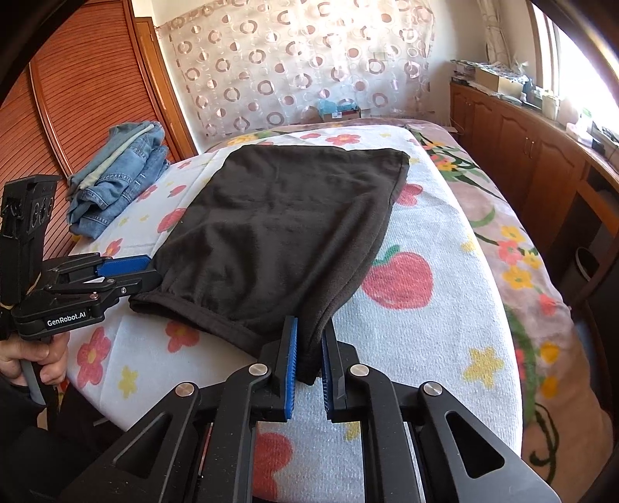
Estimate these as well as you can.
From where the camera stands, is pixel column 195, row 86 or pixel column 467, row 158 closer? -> pixel column 467, row 158
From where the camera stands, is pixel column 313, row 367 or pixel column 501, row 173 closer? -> pixel column 313, row 367
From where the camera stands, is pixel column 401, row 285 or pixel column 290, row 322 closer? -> pixel column 290, row 322
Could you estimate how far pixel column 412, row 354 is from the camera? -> 118 mm
